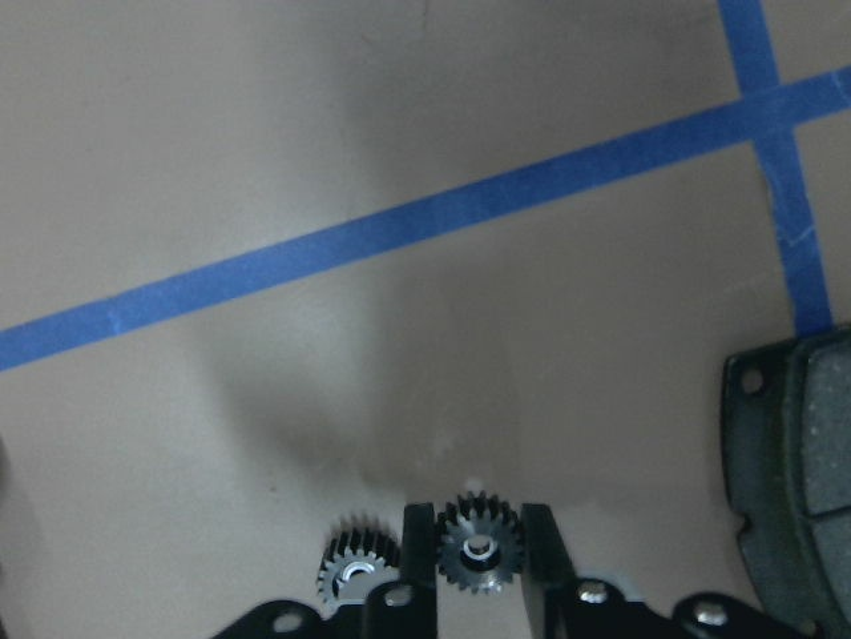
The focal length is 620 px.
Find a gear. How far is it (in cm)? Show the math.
Pixel: (480, 559)
Endpoints: (480, 494), (480, 590)
Span in the image = 590 − 494 = 96 px
Physical span ≈ 2.2 cm
Distance = focal length × physical span ÷ span in the image = 620 × 2.2 ÷ 96 = 14.2 cm
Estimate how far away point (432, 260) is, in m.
0.15
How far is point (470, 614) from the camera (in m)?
0.17
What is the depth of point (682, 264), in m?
0.16
